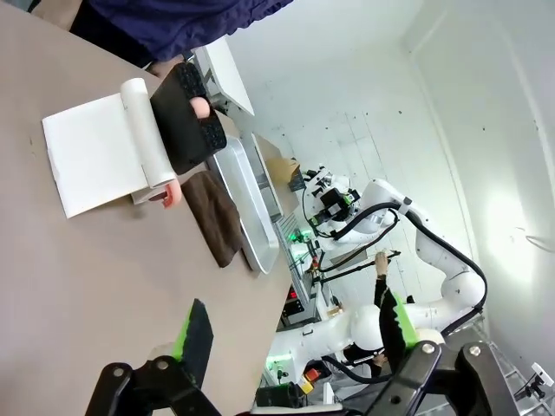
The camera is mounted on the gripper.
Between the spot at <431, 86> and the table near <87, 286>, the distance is 423.5 cm.
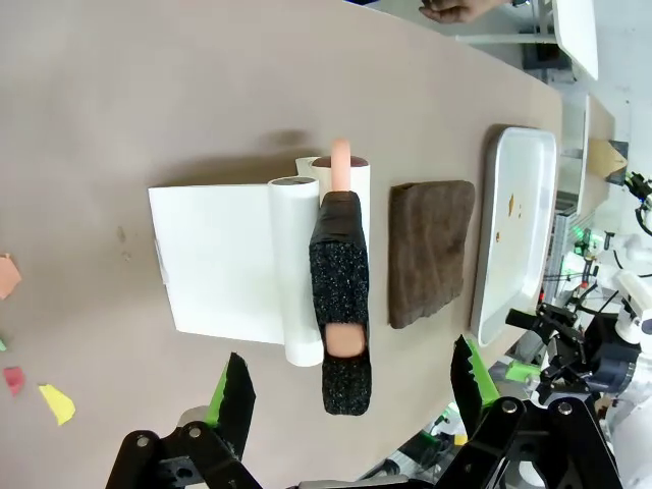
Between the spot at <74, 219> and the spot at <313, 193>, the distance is 14.4 cm.
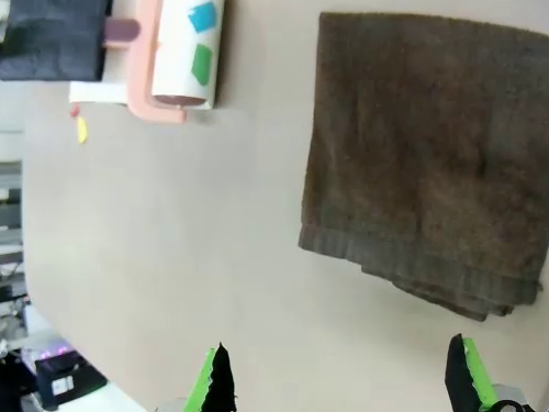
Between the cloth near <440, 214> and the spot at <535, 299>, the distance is 7.4 cm.
